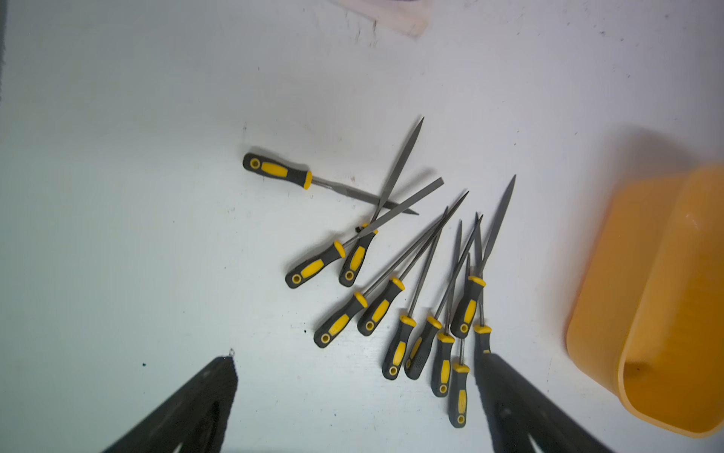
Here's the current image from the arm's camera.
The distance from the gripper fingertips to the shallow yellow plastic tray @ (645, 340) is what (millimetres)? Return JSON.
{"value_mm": 442}
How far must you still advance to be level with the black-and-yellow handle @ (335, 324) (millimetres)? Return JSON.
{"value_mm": 114}
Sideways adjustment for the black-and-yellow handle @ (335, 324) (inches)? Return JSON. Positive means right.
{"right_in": -0.8}
